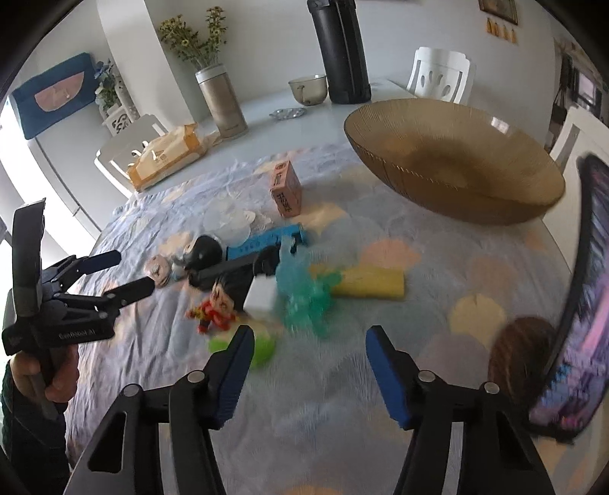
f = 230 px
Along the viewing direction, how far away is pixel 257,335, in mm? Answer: About 180 millimetres.
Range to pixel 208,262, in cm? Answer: About 20.7 centimetres.
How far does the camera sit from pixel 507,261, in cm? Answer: About 16.3 centimetres.
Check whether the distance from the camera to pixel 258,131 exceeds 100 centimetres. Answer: Nope.
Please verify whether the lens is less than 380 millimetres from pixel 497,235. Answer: Yep.
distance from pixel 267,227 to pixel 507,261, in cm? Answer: About 24.8 centimetres.
